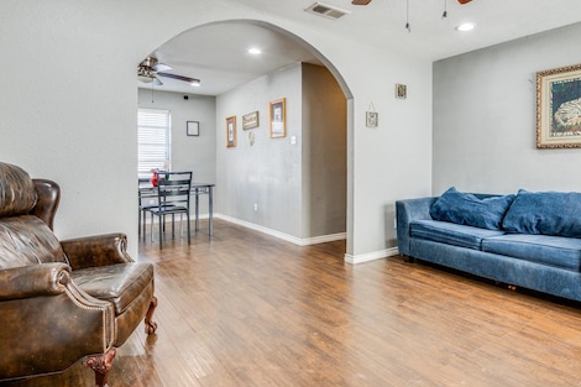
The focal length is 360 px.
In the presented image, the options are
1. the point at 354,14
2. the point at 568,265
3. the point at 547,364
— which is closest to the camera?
the point at 547,364

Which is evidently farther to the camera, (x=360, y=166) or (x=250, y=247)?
(x=250, y=247)

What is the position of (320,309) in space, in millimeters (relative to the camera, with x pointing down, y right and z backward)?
(870, 241, -2782)

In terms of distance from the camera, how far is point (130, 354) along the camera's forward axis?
2281mm

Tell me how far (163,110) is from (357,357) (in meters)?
6.21

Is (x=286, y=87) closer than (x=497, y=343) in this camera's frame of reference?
No

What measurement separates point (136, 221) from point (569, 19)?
13.5ft

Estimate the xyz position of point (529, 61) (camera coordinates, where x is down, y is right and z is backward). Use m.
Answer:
(-1.39, 2.51, -3.43)

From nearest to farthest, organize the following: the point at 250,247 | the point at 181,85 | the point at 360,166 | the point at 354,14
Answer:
the point at 354,14 → the point at 360,166 → the point at 250,247 → the point at 181,85

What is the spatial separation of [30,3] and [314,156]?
11.0ft

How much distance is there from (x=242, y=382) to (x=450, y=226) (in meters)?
2.51

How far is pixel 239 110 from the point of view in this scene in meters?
6.59

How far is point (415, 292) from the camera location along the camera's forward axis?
10.0 feet

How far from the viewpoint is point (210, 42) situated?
4211 mm

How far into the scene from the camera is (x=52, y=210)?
2.43 metres

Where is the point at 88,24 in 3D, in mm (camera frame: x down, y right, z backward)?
(-1158, -1358, -2549)

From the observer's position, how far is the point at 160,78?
579cm

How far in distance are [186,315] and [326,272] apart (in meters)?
1.46

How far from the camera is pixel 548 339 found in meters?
2.16

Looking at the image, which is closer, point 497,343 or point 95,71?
point 497,343

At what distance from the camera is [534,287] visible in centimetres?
275

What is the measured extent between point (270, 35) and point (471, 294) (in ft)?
10.6

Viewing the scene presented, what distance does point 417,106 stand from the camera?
4345mm
